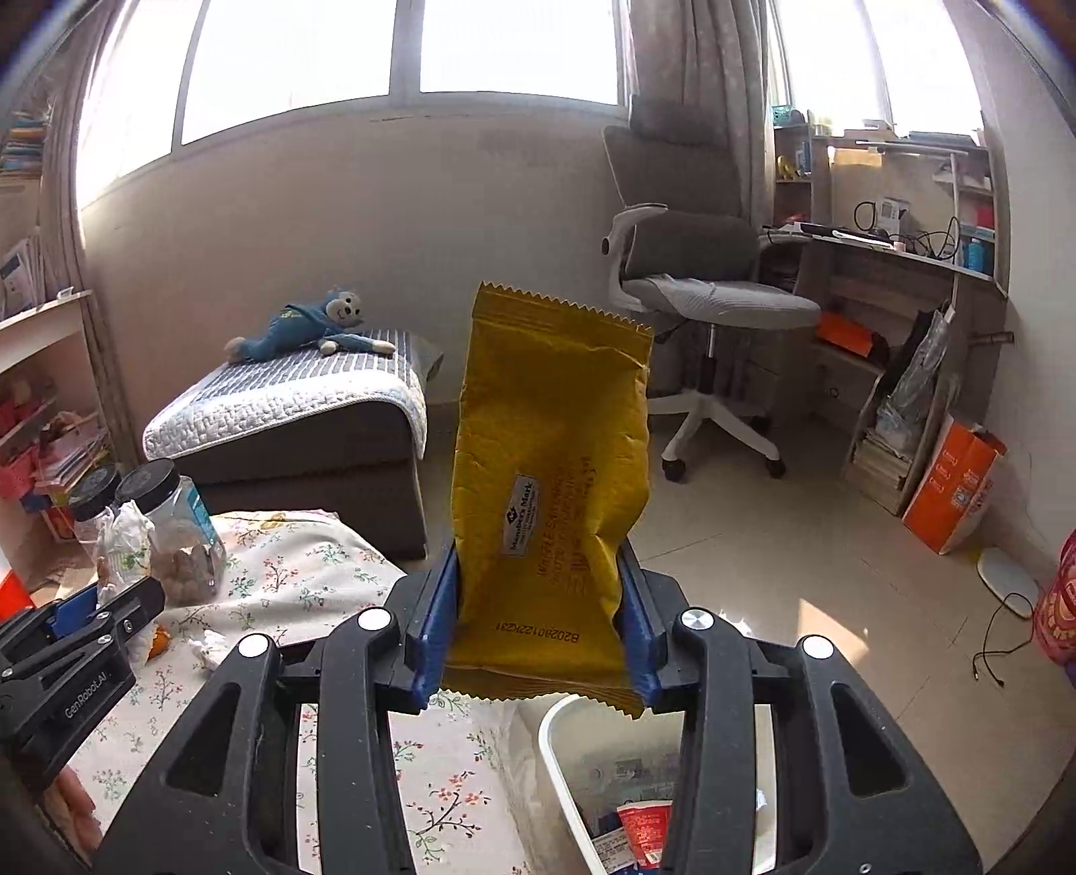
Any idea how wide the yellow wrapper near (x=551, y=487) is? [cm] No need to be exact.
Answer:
To fit around the yellow wrapper near (x=551, y=487), the fingers should spread 5 cm.
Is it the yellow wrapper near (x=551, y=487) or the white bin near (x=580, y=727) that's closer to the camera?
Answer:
Measured from the camera, the closer of the yellow wrapper near (x=551, y=487) and the white bin near (x=580, y=727) is the yellow wrapper.
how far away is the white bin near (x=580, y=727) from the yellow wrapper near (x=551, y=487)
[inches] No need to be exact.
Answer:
The direct distance between the yellow wrapper near (x=551, y=487) and the white bin near (x=580, y=727) works out to 12 in.
